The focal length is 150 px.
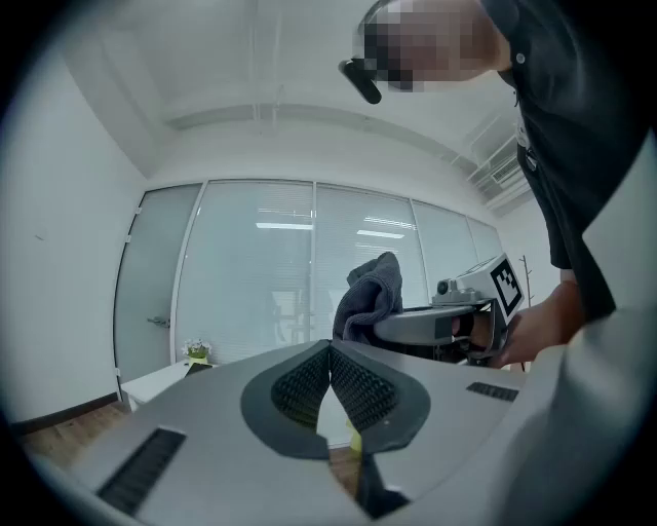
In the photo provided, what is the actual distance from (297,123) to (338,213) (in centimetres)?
142.6

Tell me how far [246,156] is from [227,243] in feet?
3.175

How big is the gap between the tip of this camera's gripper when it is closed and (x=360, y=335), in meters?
0.042

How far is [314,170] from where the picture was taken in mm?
1358

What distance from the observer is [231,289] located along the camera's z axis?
1.003 metres

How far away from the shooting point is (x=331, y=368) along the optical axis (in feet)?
0.306

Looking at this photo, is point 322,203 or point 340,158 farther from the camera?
point 340,158

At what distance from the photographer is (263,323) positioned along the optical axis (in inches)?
38.61

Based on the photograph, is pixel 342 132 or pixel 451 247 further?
pixel 342 132

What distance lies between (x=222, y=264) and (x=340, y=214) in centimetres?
102.5

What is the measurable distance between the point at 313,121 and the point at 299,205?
139.8cm

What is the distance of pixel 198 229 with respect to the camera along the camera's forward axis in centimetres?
106.0

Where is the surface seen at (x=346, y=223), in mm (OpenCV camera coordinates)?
(164, -339, 1264)

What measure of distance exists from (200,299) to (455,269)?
2288 millimetres

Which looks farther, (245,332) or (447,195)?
(447,195)

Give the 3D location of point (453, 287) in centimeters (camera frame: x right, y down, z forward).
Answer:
(16.1, 3.0, 16.5)

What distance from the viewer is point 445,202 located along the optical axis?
1.557m

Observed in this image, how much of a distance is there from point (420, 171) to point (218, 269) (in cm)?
245.1

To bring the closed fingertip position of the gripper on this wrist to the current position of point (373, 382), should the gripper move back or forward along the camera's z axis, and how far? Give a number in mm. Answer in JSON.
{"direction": "back", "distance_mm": 49}

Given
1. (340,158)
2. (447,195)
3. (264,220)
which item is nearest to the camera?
(264,220)

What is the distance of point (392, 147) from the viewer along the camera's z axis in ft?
5.526

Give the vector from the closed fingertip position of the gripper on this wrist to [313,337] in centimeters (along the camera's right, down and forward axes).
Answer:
(-9.7, 44.7, 88.1)

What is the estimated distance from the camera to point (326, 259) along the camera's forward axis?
3.789 feet

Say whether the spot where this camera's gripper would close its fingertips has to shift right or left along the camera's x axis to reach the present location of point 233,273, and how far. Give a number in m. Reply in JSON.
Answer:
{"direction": "left", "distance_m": 0.689}

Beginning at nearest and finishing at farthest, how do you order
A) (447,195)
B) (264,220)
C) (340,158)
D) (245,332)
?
1. (245,332)
2. (264,220)
3. (340,158)
4. (447,195)

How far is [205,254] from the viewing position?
1027mm

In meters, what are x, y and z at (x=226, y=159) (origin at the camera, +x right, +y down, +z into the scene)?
(-1.033, -1.074, 1.251)
